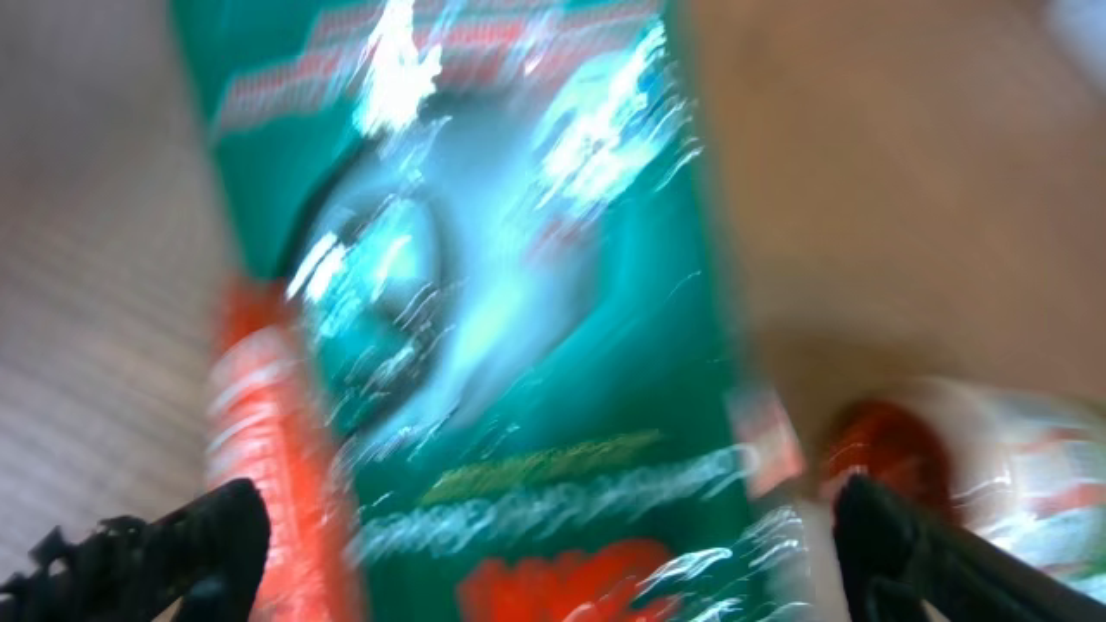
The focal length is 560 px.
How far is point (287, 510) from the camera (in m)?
0.160
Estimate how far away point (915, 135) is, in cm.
23.5
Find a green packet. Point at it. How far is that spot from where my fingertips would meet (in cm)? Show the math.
Where the fingertips would meet: at (548, 510), depth ≈ 9.5 cm
Green packet: at (455, 139), depth ≈ 15.2 cm
Forward = object depth - fingertip depth = 15.2 - 9.5 = 5.7 cm
Right of the fingertips ≈ -2.6 cm
Down from the fingertips ≈ -8.1 cm
Total distance = √(forward² + right² + down²) = √(5.7² + (-2.6)² + (-8.1)²) = 10.2 cm
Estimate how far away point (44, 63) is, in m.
0.149
